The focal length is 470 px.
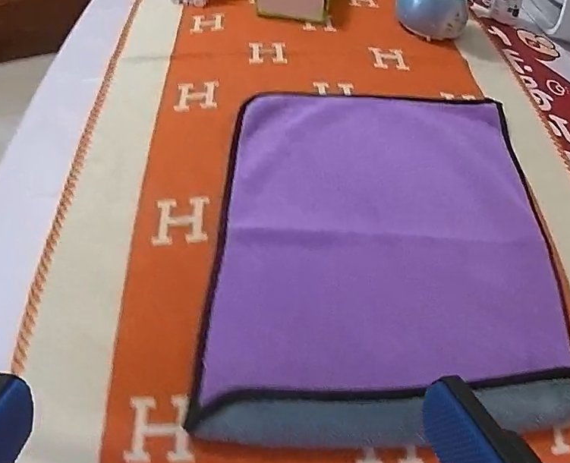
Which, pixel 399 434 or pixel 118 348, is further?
pixel 118 348

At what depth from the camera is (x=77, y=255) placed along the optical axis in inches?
14.13

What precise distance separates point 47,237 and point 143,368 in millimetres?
157

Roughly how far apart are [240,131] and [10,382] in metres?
0.374

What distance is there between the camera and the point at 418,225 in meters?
0.381

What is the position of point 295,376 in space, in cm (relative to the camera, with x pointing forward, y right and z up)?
(30.2, 0.8, -9.6)

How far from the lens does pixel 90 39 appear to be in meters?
0.578

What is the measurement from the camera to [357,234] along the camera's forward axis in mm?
374

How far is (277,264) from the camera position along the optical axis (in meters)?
0.355

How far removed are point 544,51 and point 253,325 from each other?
2.011 ft

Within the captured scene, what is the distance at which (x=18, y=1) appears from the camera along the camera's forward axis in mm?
1654

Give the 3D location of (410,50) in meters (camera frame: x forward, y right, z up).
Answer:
(0.562, 0.169, 0.234)

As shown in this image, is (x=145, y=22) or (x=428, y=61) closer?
(x=428, y=61)

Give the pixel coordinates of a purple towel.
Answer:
(385, 241)

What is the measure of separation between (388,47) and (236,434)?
0.496 meters

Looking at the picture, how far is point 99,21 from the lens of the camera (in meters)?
0.611

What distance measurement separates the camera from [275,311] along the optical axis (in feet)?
1.086

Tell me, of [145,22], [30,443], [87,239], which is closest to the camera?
[30,443]
